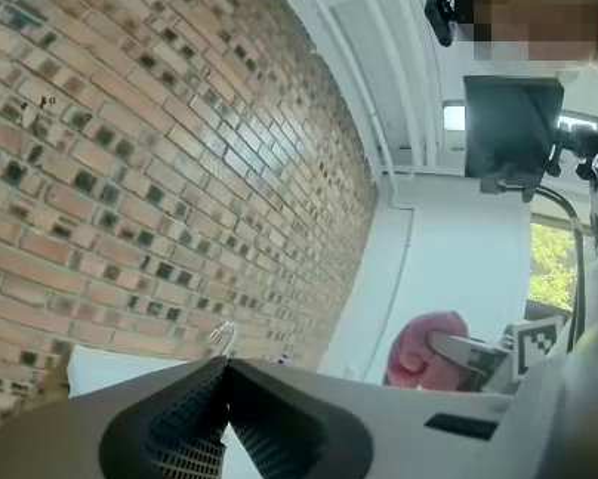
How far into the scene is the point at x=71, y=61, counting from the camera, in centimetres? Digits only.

24.7

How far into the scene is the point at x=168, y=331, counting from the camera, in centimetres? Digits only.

59.6

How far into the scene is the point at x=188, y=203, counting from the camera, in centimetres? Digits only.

58.9

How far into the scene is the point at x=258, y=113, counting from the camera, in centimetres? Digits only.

76.4

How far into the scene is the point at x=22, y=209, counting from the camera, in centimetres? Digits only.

23.1

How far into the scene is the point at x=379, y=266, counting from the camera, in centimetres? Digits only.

203.5

